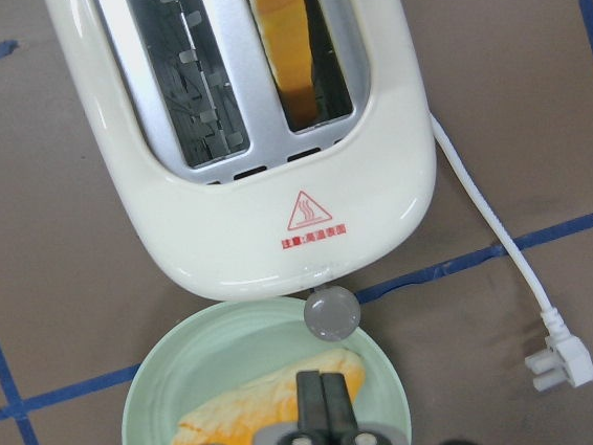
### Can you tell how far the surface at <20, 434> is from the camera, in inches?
14.0in

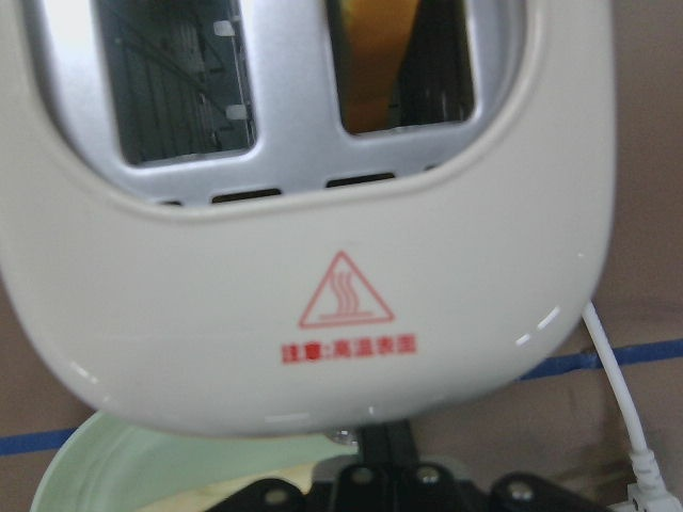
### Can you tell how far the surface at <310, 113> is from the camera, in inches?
3.7in

